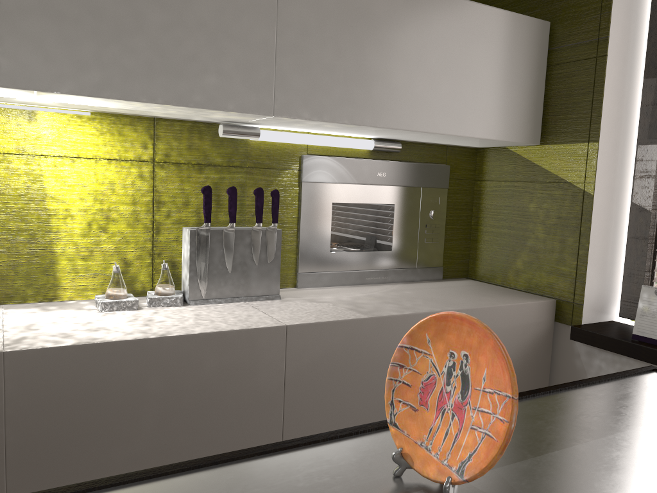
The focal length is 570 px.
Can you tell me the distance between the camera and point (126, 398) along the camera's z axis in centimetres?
130

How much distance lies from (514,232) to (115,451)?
1588 mm

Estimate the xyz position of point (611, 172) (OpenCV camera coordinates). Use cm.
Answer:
(96, -25, 193)

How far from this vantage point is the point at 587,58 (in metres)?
1.92

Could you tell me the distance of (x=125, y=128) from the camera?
1.67m

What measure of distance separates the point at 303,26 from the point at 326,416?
3.53 feet

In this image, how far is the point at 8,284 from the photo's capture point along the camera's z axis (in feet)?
5.14

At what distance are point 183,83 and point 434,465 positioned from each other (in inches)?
44.4

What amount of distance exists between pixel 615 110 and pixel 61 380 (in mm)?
1838

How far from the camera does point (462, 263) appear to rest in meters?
2.40

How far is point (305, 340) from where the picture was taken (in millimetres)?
1523

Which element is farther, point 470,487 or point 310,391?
point 310,391

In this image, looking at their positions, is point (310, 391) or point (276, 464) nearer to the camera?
point (276, 464)

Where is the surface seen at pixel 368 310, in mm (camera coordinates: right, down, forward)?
(120, 192, 1709)

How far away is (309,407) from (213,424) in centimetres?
27

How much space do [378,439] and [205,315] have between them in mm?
908

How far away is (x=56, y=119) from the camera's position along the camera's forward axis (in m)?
1.58

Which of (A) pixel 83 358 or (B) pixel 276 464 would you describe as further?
(A) pixel 83 358

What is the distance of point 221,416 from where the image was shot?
56.2 inches

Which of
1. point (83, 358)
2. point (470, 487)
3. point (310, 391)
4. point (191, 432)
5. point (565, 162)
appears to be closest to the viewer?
point (470, 487)

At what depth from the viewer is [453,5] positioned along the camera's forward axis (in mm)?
1797

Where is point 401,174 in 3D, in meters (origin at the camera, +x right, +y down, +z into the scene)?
(0.28, -0.28, 2.17)

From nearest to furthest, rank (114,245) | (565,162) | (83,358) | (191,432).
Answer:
(83,358) < (191,432) < (114,245) < (565,162)
